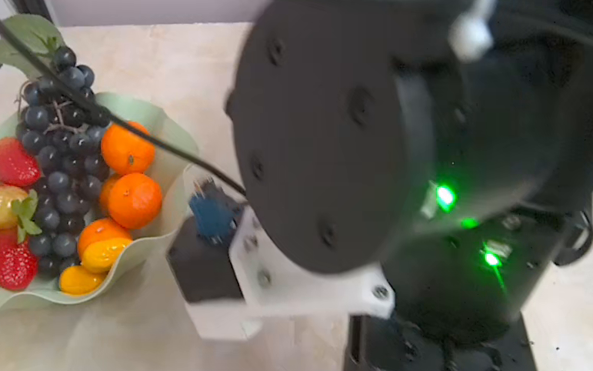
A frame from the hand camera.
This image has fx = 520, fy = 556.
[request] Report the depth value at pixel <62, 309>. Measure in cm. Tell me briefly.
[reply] The distance between the lens and pixel <62, 309> is 39.0 centimeters.
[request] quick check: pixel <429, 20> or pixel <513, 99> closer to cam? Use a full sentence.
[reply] Between pixel <429, 20> and pixel <513, 99>, the one closer to the camera is pixel <429, 20>.
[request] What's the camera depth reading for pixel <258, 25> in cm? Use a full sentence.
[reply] As far as I can tell, pixel <258, 25> is 12.2 centimeters from the camera.
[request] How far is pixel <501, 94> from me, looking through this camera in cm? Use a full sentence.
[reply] From where the picture was taken, pixel <501, 94> is about 10.8 centimeters away.
